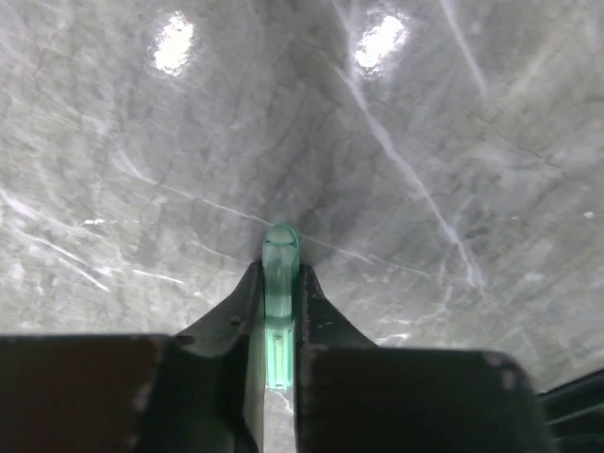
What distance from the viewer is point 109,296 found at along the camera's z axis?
0.16m

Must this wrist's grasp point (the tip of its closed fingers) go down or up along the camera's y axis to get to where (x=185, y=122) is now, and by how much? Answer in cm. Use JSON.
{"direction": "up", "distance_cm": 4.9}

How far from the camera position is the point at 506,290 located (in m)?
0.16

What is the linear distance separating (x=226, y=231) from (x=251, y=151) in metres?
0.04

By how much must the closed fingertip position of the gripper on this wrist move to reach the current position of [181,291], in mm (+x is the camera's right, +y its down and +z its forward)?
(-46, 9, 12)

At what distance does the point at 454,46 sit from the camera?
0.10 m

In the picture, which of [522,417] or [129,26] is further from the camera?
[129,26]

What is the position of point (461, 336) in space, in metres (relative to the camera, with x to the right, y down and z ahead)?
(0.081, 0.054, 0.185)

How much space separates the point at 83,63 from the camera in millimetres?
99

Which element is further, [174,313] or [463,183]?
[174,313]

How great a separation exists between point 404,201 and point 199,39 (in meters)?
0.08

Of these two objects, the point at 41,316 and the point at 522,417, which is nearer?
the point at 522,417

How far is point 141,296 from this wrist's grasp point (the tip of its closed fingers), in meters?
0.07

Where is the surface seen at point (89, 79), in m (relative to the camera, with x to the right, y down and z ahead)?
(-0.059, -0.041, 0.101)

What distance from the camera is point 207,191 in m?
0.13

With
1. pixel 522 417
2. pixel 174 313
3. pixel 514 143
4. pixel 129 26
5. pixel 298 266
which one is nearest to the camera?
pixel 522 417

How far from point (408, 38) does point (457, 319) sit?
0.13 m

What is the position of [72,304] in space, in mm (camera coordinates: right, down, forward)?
(-105, 35, 167)

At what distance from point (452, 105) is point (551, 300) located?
0.377ft

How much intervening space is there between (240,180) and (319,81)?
0.04 m

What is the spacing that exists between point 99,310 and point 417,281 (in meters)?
0.14

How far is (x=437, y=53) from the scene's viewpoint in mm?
97

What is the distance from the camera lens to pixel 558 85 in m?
0.10

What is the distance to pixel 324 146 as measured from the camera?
11.5 cm

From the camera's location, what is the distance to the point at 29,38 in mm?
95

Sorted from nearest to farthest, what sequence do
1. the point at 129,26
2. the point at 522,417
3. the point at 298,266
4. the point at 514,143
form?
the point at 522,417
the point at 129,26
the point at 514,143
the point at 298,266

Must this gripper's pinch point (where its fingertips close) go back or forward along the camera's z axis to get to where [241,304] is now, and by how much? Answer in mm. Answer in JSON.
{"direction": "back", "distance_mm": 50}
